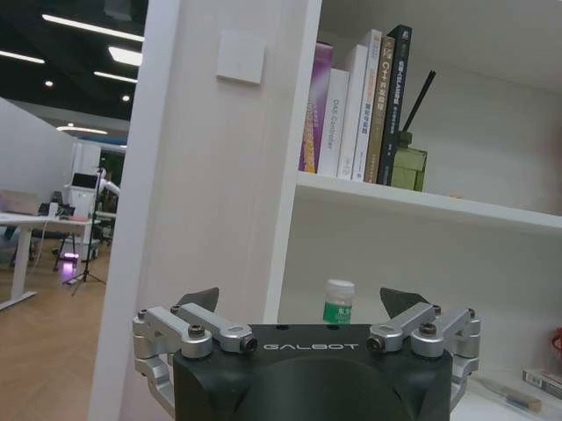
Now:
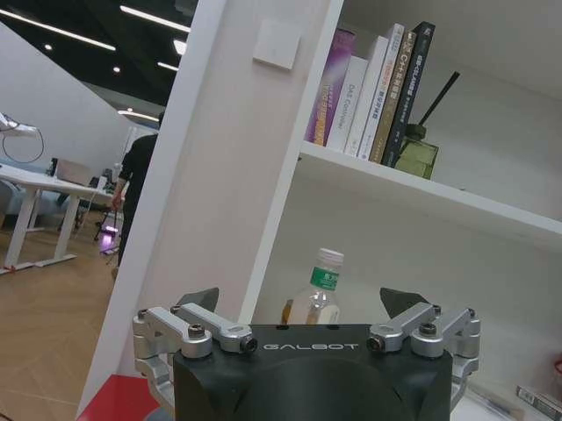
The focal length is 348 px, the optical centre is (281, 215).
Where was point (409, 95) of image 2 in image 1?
[396, 104]
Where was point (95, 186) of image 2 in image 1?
[46, 213]
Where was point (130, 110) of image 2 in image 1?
[71, 125]
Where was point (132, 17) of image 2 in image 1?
[57, 25]
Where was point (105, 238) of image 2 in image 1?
[66, 266]
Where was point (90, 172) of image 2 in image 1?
[37, 199]
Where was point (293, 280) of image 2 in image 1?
[293, 306]
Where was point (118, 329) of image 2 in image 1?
[110, 395]
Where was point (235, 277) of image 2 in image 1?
[232, 314]
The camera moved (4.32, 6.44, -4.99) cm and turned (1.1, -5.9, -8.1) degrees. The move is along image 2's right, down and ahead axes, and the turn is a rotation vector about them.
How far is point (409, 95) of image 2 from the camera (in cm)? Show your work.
In image 1: (396, 104)
Lens distortion: small
With the camera's turn undone = (396, 104) rotated by (-1.1, 5.9, 8.1) degrees = (451, 127)
Parallax in x = 451 - 409 = 42 px
Pixels from centre = 451 - 281 = 170 px
Depth = (focal length * move right - pixels from centre * move ahead) / parallax = (348 * 4.32 - 170 * (-4.99)) / 42 = (1503.36 - (-848.3)) / 42 = 2351.66 / 42 = 56.0 cm
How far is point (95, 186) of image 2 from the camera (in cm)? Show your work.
In image 1: (46, 213)
Lens distortion: small
With the camera's turn undone = (46, 213) rotated by (-1.1, 5.9, 8.1) degrees = (97, 191)
Parallax in y = 191 - 186 = 5 px, too small to triangulate
Depth by eye ~ 419.3 cm
